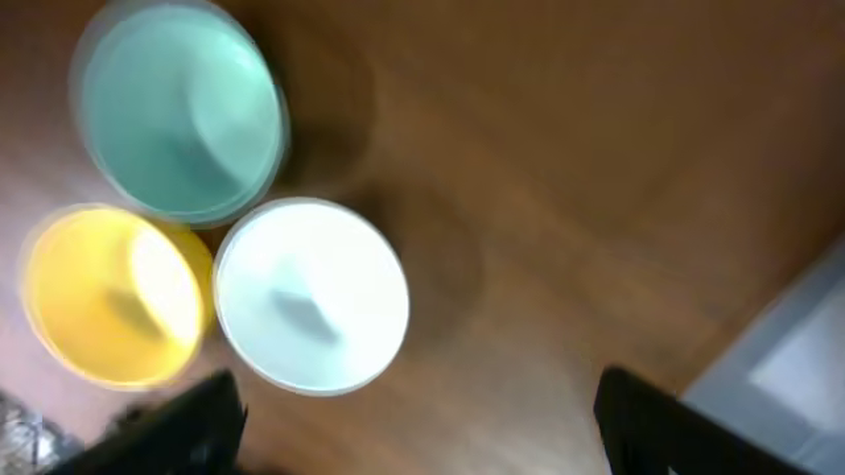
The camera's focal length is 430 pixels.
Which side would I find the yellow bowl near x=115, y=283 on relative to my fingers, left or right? Left.
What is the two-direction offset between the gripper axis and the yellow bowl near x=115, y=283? Left 0.231 m, down 0.098 m.
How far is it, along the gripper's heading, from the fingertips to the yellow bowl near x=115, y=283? 0.200 m.
